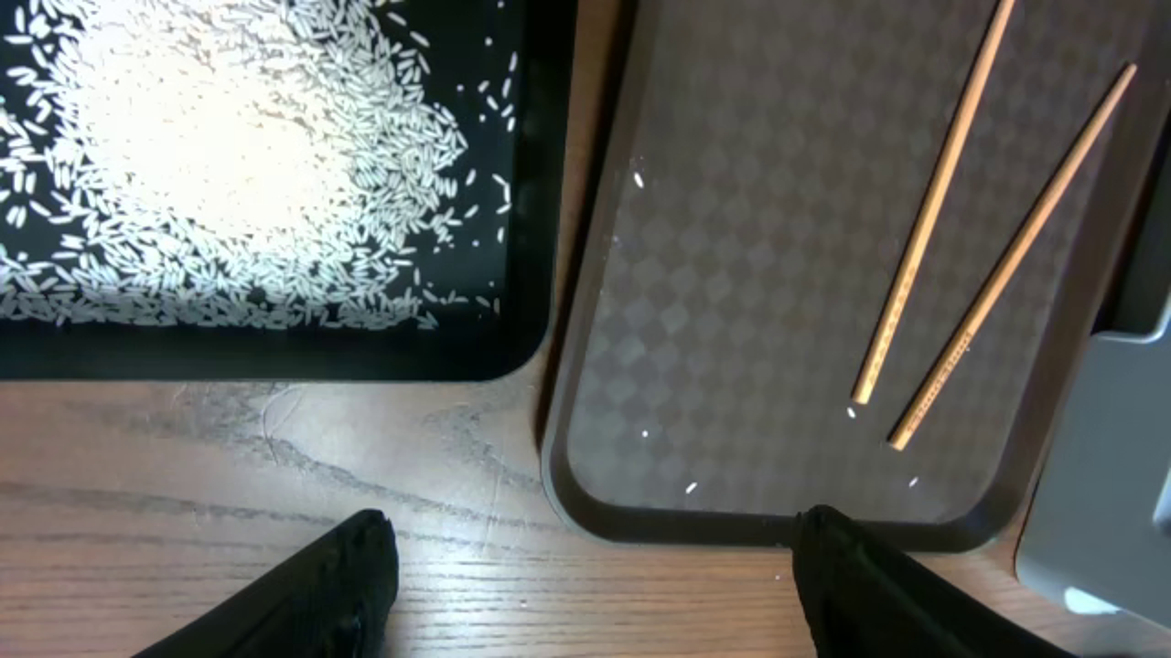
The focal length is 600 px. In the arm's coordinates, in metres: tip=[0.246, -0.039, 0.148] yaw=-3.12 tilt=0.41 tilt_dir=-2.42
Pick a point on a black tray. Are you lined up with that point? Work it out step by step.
Black tray: pixel (482, 346)
Going straight down, the gripper lands at: (478, 358)
Gap right in the image ~ 0.004 m
Gap up in the image ~ 0.000 m
Image right, in the arm's axes = (cos(yaw), sin(yaw)) = (cos(-3.12), sin(-3.12)) = (-1.000, -0.022)
Image up, in the arm's axes = (-sin(yaw), cos(yaw)) = (0.022, -1.000)
Move = gap right * image right + gap up * image up = 0.004 * (-1.000, -0.022) + 0.000 * (0.022, -1.000) = (-0.004, 0.000) m
Target = tip + move = (0.246, -0.039) + (-0.004, 0.000) = (0.242, -0.039) m
Distance to move = sqrt((-0.004)**2 + 0.000**2) = 0.004 m
Lined up (within 0.02 m)? 0.004 < 0.02, so yes
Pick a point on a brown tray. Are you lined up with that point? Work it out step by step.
Brown tray: pixel (791, 97)
Going straight down, the gripper lands at: (478, 358)
Gap right in the image ~ 0.140 m
Gap up in the image ~ 0.102 m
Image right, in the arm's axes = (cos(yaw), sin(yaw)) = (cos(-3.12), sin(-3.12)) = (-1.000, -0.022)
Image up, in the arm's axes = (-sin(yaw), cos(yaw)) = (0.022, -1.000)
Move = gap right * image right + gap up * image up = 0.140 * (-1.000, -0.022) + 0.102 * (0.022, -1.000) = (-0.138, -0.105) m
Target = tip + move = (0.246, -0.039) + (-0.138, -0.105) = (0.108, -0.144) m
Distance to move = sqrt((-0.138)**2 + (-0.105)**2) = 0.173 m
Lined up (within 0.02 m)? 0.173 >= 0.02, so no
